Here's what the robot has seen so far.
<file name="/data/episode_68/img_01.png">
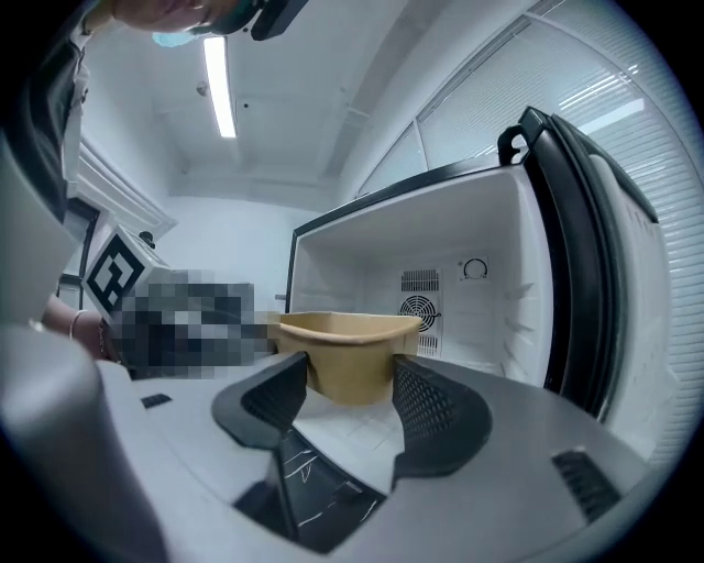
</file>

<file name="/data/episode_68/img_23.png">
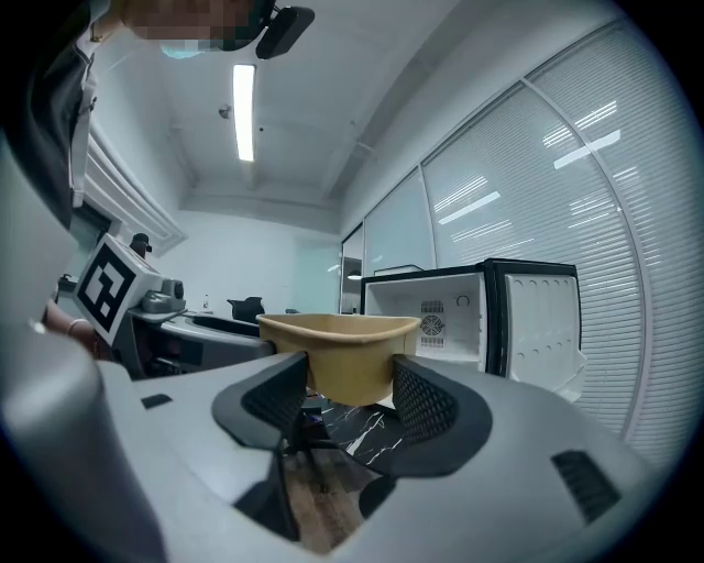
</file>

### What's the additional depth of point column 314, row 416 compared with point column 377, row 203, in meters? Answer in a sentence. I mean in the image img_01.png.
The depth of point column 314, row 416 minus the depth of point column 377, row 203 comes out to 0.10 metres.

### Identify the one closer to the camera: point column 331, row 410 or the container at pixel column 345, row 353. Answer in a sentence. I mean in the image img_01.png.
Comparing point column 331, row 410 and the container at pixel column 345, row 353, the smaller distance from the camera belongs to the container at pixel column 345, row 353.

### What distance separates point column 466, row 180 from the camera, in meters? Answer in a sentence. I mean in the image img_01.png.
The image puts point column 466, row 180 at a depth of 0.14 metres.

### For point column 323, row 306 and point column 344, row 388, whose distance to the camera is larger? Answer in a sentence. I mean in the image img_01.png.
Of point column 323, row 306 and point column 344, row 388, the camera is farther from point column 323, row 306.

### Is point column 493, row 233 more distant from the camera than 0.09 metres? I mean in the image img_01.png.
Yes

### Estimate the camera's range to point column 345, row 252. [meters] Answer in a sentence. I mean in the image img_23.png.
From where the picture was taken, point column 345, row 252 is about 2.99 metres away.

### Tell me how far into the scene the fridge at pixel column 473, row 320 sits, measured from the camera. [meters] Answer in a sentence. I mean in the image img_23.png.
From the look of it, the fridge at pixel column 473, row 320 is 0.51 metres from the camera.

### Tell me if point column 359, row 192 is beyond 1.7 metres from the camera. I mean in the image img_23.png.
Yes

